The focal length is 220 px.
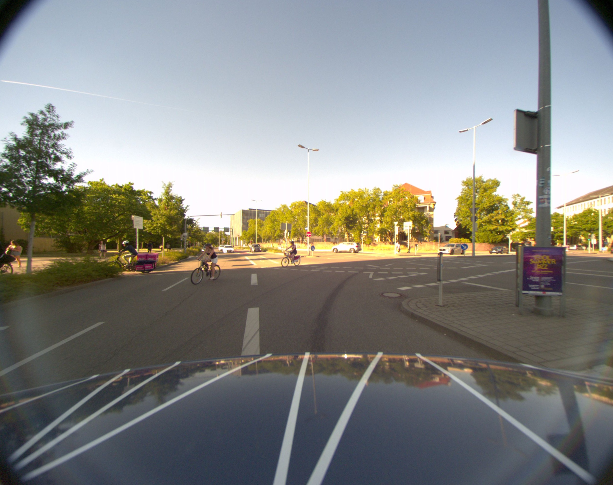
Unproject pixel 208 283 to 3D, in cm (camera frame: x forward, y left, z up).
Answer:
(926, 427, -166)

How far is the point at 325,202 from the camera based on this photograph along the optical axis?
71.5m

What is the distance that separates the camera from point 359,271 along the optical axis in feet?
39.9

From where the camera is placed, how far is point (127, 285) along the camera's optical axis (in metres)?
9.27

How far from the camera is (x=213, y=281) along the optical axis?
9.04 meters

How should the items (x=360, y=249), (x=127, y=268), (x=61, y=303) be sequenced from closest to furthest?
(x=61, y=303), (x=127, y=268), (x=360, y=249)

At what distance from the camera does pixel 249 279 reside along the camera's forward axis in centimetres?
1023

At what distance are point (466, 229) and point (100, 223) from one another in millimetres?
97723

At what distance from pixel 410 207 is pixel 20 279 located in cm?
6393

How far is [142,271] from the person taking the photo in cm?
1176

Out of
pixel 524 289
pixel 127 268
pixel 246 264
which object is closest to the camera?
pixel 524 289

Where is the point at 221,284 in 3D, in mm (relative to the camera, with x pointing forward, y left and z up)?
(9066, 3610, -1646)

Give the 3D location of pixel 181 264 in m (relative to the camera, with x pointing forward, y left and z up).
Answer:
(18.58, 10.91, -1.70)

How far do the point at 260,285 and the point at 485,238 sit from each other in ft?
229

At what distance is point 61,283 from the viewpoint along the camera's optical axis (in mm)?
7613

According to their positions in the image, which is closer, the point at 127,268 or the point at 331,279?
the point at 331,279

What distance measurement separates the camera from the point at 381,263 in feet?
52.0

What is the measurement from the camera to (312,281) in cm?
924

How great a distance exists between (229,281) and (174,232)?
12.1 metres

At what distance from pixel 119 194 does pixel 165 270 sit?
16.7 metres

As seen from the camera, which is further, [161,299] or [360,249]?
[360,249]

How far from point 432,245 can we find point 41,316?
221ft

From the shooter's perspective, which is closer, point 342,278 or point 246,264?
point 342,278
